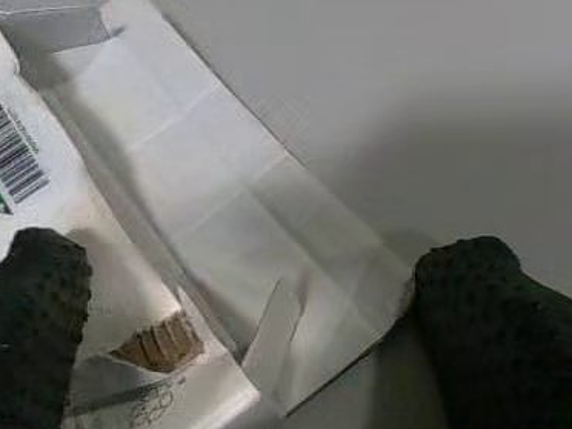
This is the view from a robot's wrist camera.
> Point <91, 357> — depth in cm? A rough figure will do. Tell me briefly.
9 cm or so.
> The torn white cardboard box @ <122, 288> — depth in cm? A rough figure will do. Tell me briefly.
9 cm or so.
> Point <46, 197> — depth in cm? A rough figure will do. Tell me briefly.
10 cm or so.
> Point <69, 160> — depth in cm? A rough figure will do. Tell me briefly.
11 cm or so.
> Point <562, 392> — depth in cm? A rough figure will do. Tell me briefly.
7 cm or so.
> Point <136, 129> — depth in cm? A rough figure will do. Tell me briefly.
13 cm or so.
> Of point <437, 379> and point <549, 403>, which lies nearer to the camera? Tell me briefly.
Point <549, 403>, it seems.
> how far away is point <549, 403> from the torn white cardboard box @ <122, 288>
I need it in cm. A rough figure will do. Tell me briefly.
Around 6 cm.
